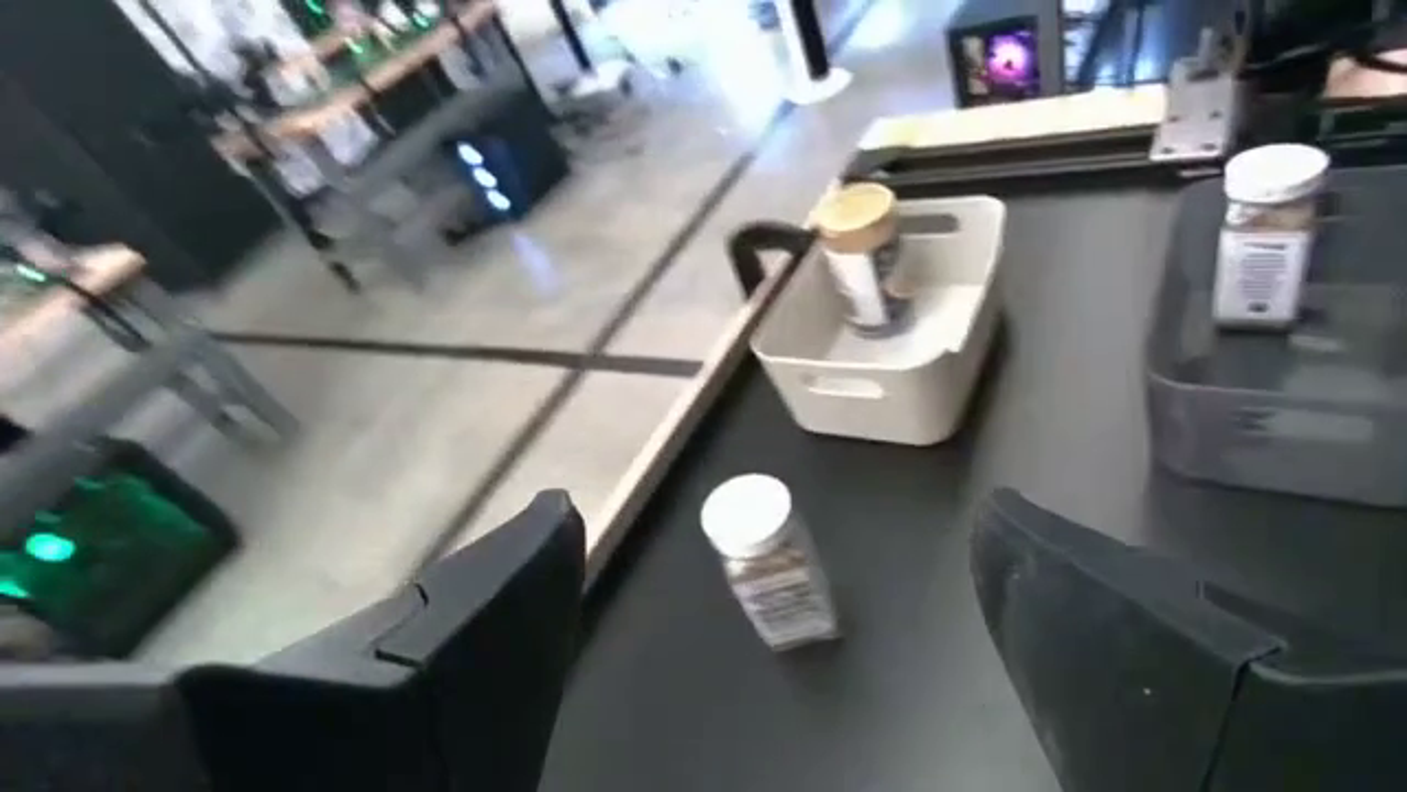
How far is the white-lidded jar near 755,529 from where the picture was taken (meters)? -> About 0.403 meters.
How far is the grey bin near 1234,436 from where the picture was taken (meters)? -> About 0.409 meters.
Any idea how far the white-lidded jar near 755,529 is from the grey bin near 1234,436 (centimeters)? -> About 28.4 centimeters.
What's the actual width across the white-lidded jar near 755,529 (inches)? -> About 2.1 inches.
